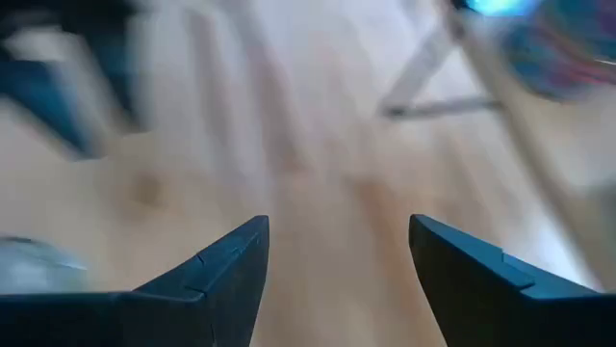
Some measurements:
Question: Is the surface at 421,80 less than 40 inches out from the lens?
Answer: Yes.

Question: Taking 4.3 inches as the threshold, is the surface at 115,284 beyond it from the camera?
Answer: Yes.

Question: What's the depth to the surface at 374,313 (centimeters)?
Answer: It's about 29.2 centimeters away.

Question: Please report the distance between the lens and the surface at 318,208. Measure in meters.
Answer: Looks like 0.317 meters.

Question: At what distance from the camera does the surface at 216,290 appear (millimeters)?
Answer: It's roughly 62 millimeters from the lens.

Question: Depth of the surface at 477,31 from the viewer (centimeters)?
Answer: Maybe 49.5 centimeters.

